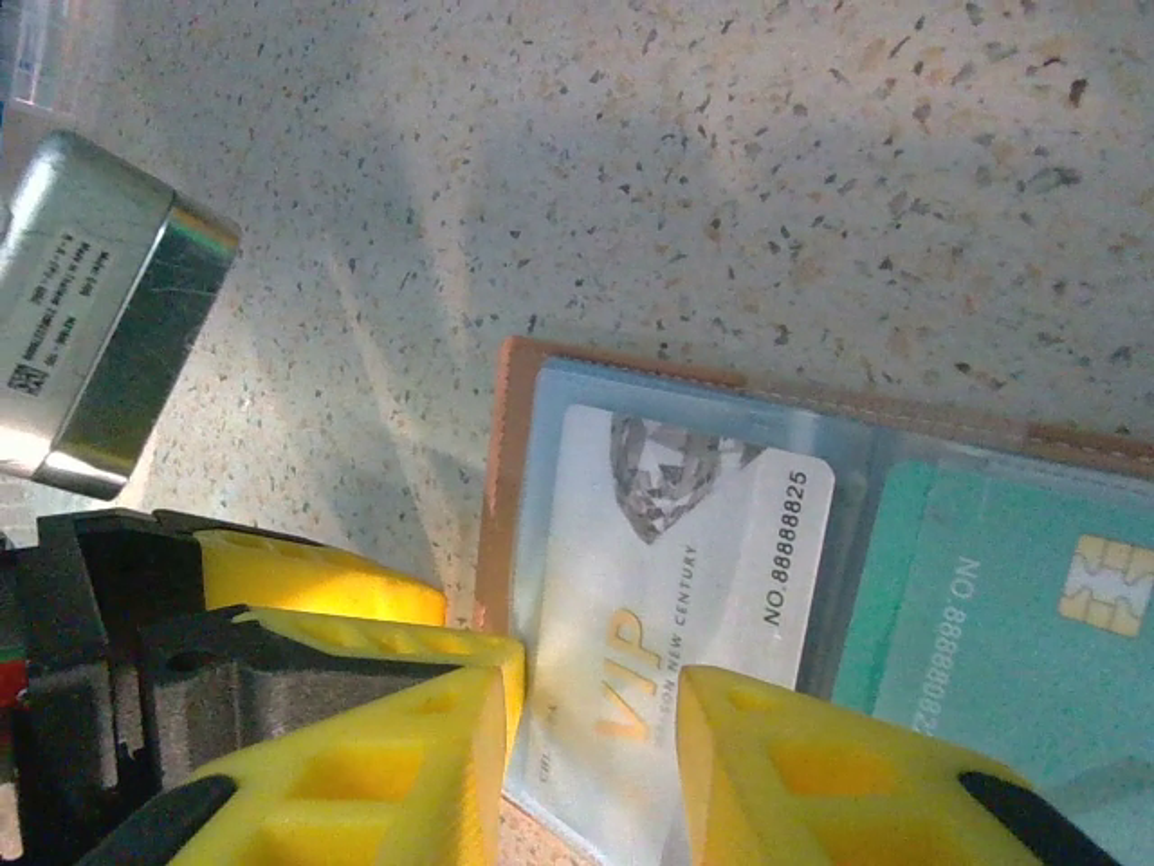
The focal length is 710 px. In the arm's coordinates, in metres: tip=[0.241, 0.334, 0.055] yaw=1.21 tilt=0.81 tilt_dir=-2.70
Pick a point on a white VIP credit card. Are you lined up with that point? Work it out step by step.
White VIP credit card: at (695, 543)
Spot straight below the gripper: (720, 649)
Gap right in the picture ≈ -0.004 m
Gap up in the picture ≈ 0.018 m
Picture right, in the arm's axes = (cos(yaw), sin(yaw)) = (cos(1.21), sin(1.21)) = (0.353, 0.936)
Picture up, in the arm's axes = (-sin(yaw), cos(yaw)) = (-0.936, 0.353)
Move = gap right × picture right + gap up × picture up = -0.004 × (0.353, 0.936) + 0.018 × (-0.936, 0.353) = (-0.018, 0.003) m
Target = tip + move = (0.241, 0.334) + (-0.018, 0.003) = (0.223, 0.337) m
Length of the move = √((-0.018)² + 0.003²) = 0.018 m
Lined up (within 0.02 m)? 0.018 < 0.02, so yes
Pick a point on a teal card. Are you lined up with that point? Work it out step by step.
Teal card: at (1010, 616)
Spot straight below the gripper: (720, 649)
Gap right in the picture ≈ 0.045 m
Gap up in the picture ≈ 0.009 m
Picture right, in the arm's axes = (cos(yaw), sin(yaw)) = (cos(1.21), sin(1.21)) = (0.353, 0.936)
Picture up, in the arm's axes = (-sin(yaw), cos(yaw)) = (-0.936, 0.353)
Move = gap right × picture right + gap up × picture up = 0.045 × (0.353, 0.936) + 0.009 × (-0.936, 0.353) = (0.007, 0.045) m
Target = tip + move = (0.241, 0.334) + (0.007, 0.045) = (0.248, 0.379) m
Length of the move = √(0.007² + 0.045²) = 0.046 m
Lined up (within 0.02 m)? 0.046 ≥ 0.02, so no
